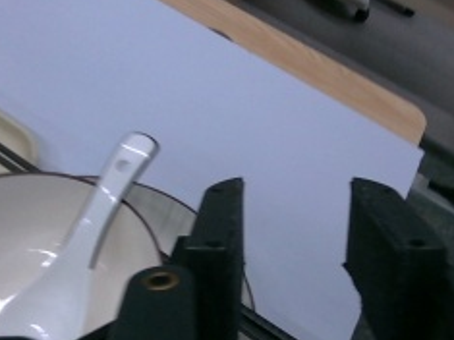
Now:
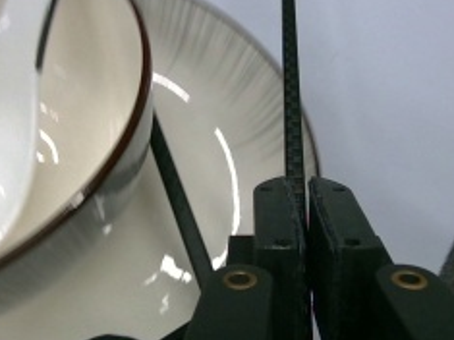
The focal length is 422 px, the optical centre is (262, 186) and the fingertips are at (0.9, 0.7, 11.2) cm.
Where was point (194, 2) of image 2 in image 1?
[174, 199]
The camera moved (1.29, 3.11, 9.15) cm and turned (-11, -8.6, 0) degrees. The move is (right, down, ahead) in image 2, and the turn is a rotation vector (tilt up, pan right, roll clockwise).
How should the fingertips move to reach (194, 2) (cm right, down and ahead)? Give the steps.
Match in image 1: (174, 199)
Lens distortion: small
Corrected for the turn = (174, 199) rotated by (11, 8.6, 0) degrees = (238, 118)
Shift in y = 118 - 2 = 116 px
Pixels from centre = 118 - 186 = -68 px
Depth = (focal length * move down - pixels from centre * move ahead) / shift = (422 * 3.11 - (-68) * 9.15) / 116 = (1312.42 - (-622.2)) / 116 = 1934.62 / 116 = 16.7 cm
Right of the camera = (x - centre x) * depth / focal length = (194 - 262) * 16.7 / 422 = -2.7 cm
Down from the camera = (y - centre y) * depth / focal length = (2 - 186) * 16.7 / 422 = -7.3 cm
Offset = (right, down, depth) - fingertips = (-2.7, -7.3, 16.7) - (0.9, 0.7, 11.2) = (-3.6, -8.0, 5.5) cm
Is that point where the fingertips would close? no
